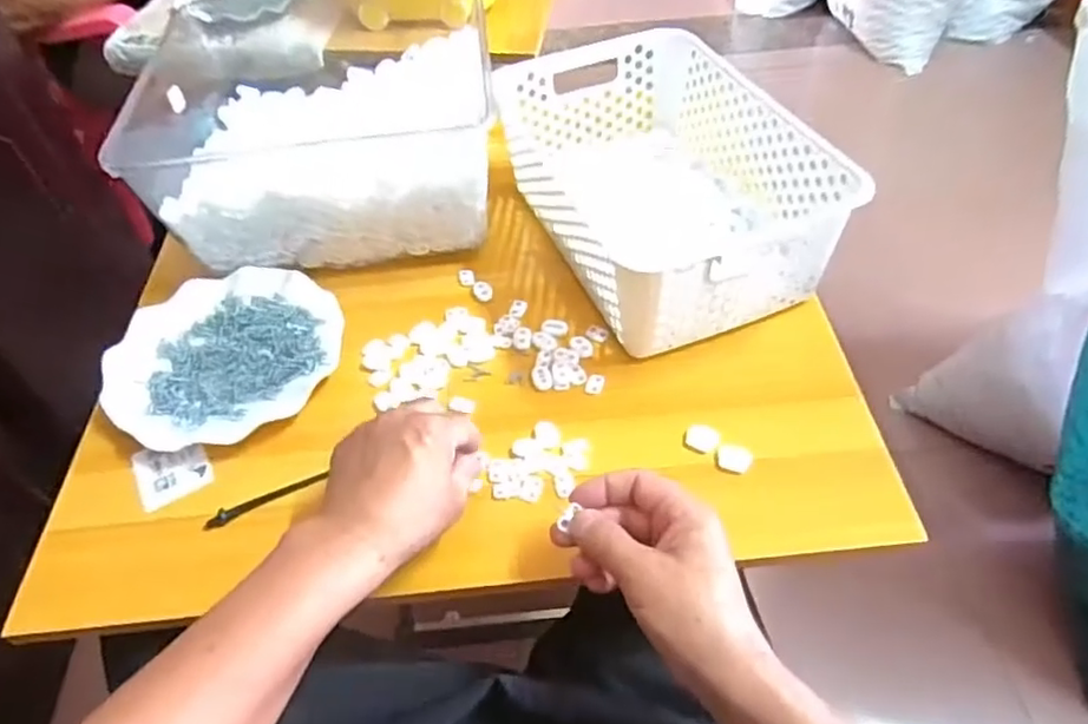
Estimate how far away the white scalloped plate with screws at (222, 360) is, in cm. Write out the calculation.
Endpoints: (105, 415), (339, 303)
Physical size ≈ 21.2 cm
Apparent size = sqrt((339 - 105)^2 + (415 - 303)^2) = 259 px
Focal length ≈ 710 px
Depth = focal length * physical size / apparent size = 710 * 21.2 / 259 = 58.1 cm
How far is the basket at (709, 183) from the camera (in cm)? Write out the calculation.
Endpoints: (592, 42), (776, 314)
Physical size ≈ 28.4 cm
Apparent size = sqrt((776 - 592)^2 + (314 - 42)^2) = 328 px
Depth = focal length * physical size / apparent size = 710 * 28.4 / 328 = 61.5 cm
